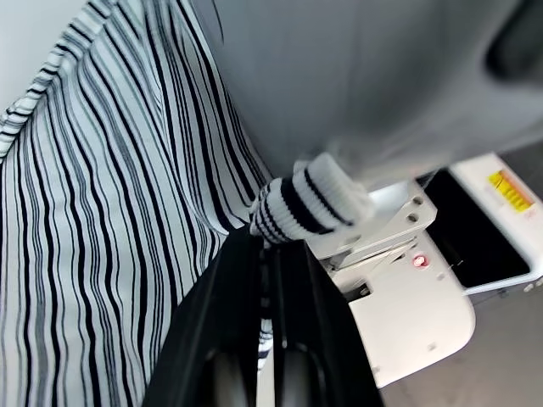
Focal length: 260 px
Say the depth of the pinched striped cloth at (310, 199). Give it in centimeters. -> 6.7 centimetres
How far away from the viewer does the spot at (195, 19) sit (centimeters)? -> 17.5 centimetres
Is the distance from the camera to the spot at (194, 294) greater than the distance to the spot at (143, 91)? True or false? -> false
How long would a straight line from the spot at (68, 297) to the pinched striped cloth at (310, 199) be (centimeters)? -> 19.1 centimetres
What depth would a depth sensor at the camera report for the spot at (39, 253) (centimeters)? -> 18.4 centimetres
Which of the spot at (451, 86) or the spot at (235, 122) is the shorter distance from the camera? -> the spot at (451, 86)
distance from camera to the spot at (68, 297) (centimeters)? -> 17.3 centimetres
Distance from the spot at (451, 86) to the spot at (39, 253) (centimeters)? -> 25.6 centimetres
